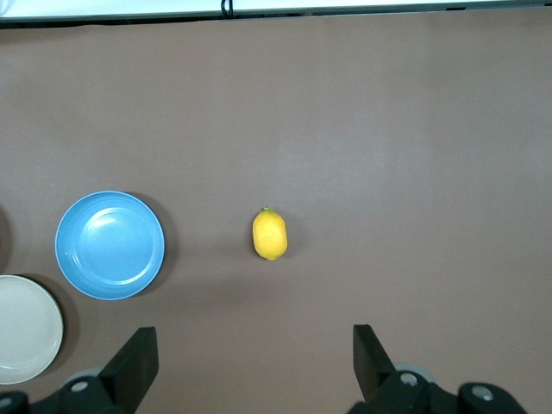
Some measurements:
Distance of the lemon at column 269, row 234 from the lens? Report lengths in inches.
22.1in.
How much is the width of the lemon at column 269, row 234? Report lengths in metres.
0.060m.
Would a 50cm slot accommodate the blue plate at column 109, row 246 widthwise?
Yes.
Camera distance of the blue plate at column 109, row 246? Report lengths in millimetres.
614mm.
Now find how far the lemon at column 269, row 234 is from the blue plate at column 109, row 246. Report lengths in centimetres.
30.3cm.
